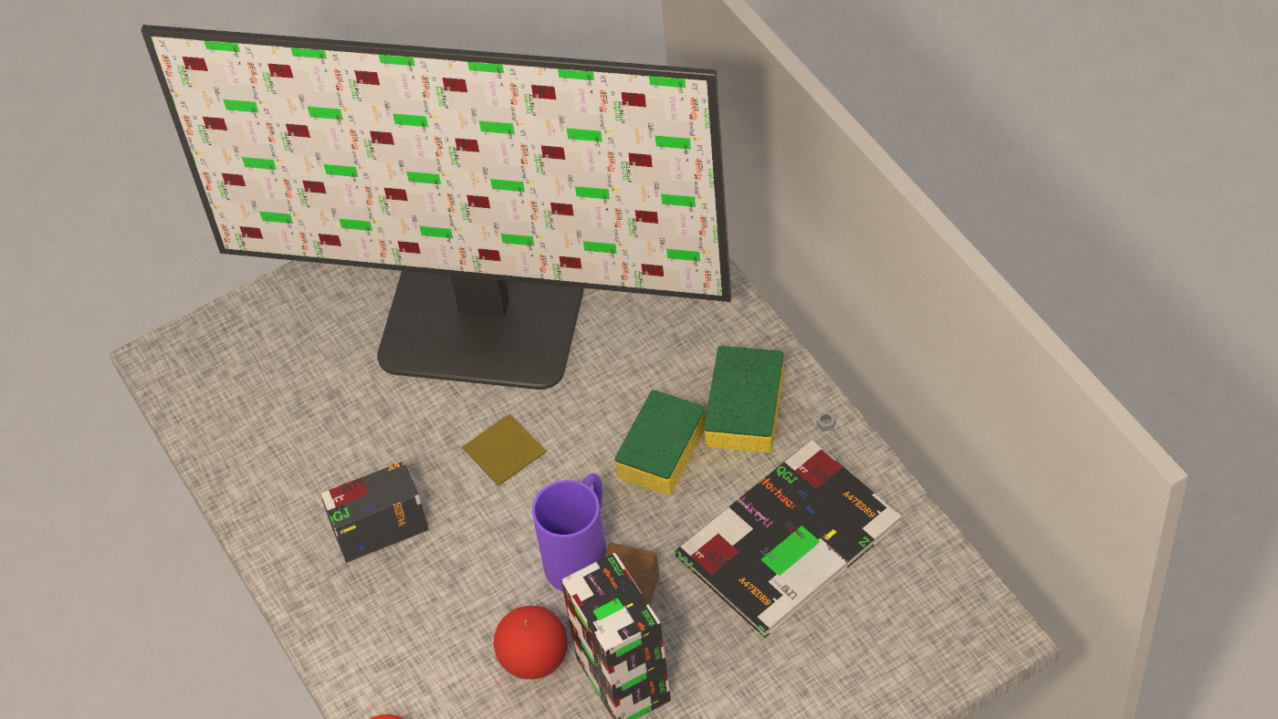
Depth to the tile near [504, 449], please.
Its depth is about 2.55 metres.
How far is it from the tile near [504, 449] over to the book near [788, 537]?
Around 0.34 metres.
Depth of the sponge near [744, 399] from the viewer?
2.52 metres or so.
